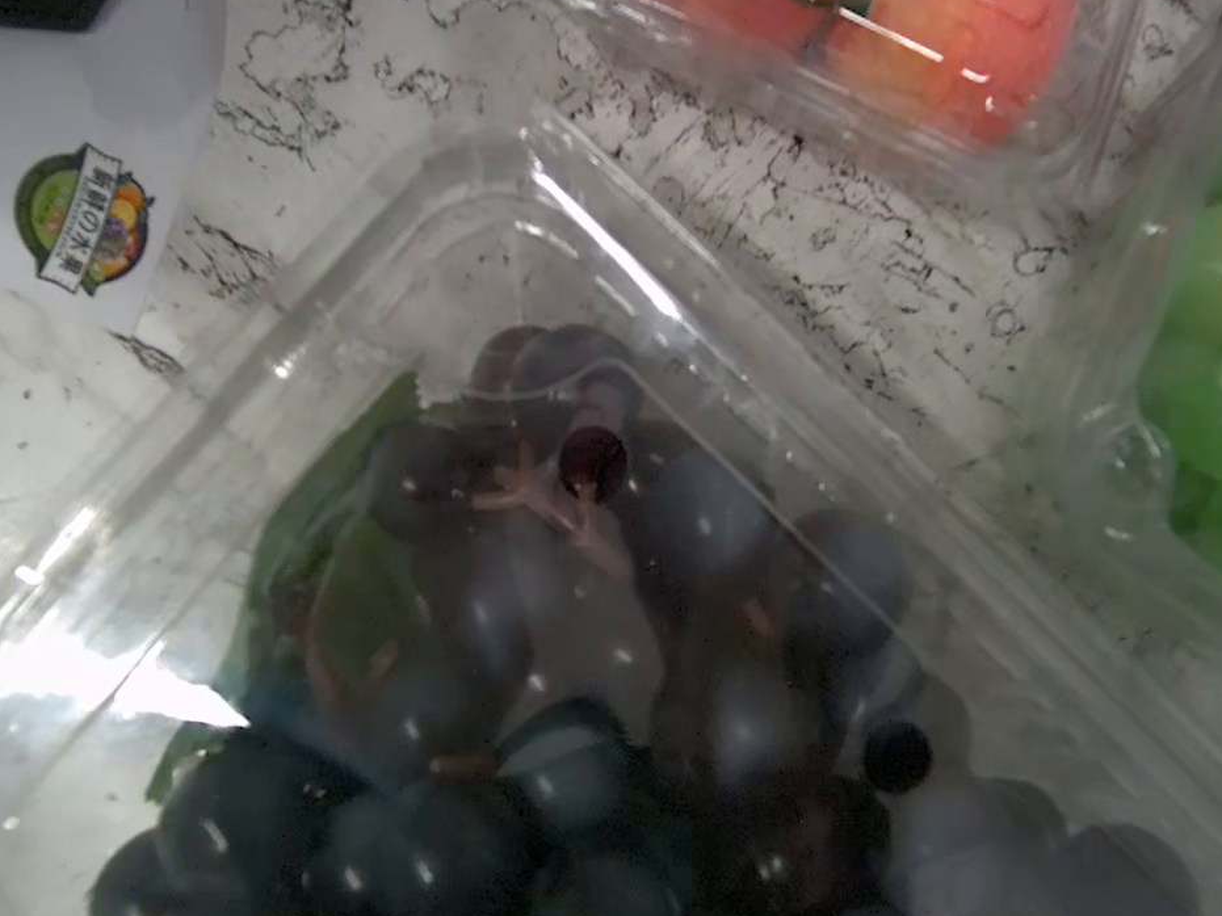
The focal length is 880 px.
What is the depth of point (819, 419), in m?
0.178
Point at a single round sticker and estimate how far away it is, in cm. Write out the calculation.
Pixel: (84, 222)
Endpoints: (56, 154), (113, 280)
Size in pixels = sqrt((113 - 56)^2 + (280 - 154)^2) = 138 px
True size: about 2.4 cm
Depth = focal length * true size / size in pixels = 880 * 2.4 / 138 = 15.3 cm
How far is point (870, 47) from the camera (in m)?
0.151
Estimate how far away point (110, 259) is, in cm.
16.3
